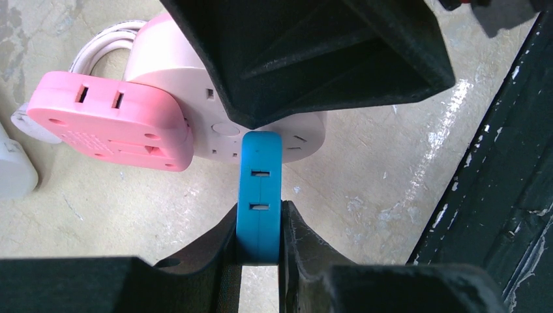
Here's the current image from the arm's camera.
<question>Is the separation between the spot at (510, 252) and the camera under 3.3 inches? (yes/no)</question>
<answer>no</answer>
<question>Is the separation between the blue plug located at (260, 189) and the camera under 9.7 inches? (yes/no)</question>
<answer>yes</answer>
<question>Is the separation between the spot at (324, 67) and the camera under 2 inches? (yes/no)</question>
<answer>no</answer>
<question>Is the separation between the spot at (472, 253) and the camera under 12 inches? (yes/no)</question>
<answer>yes</answer>
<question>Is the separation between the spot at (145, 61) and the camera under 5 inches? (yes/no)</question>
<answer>yes</answer>
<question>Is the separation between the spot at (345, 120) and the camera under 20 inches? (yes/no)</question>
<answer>yes</answer>
